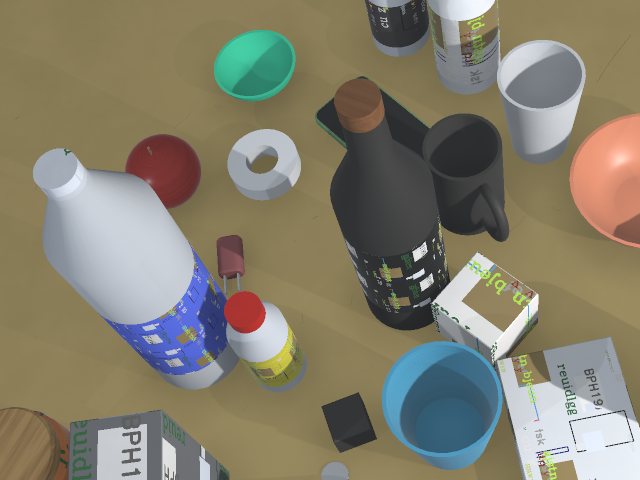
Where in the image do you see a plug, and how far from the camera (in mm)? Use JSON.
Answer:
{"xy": [230, 259], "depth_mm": 919}

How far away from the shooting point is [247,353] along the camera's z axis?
79.1 centimetres

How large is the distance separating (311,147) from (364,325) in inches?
7.75

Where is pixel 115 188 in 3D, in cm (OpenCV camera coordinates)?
(-13.7, -3.4, 67.1)

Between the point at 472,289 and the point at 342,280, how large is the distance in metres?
0.140

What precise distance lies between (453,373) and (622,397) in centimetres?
13.3

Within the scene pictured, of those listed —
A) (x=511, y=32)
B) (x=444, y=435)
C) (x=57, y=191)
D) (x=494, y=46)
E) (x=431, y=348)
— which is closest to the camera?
(x=57, y=191)

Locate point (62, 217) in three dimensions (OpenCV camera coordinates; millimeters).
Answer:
(-169, -15, 655)

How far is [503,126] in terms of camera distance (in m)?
0.950

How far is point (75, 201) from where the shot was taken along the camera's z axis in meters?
0.645

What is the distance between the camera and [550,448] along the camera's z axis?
779 millimetres

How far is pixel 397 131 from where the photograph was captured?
960mm

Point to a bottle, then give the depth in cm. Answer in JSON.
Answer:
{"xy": [264, 342], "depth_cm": 78.5}

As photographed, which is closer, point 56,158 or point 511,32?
point 56,158

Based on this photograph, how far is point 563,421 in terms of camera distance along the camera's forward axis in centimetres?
78.6

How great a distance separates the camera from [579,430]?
2.562 ft

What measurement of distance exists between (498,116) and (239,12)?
0.309 m

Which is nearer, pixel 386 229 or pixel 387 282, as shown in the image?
pixel 386 229

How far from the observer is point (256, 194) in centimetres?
95.3
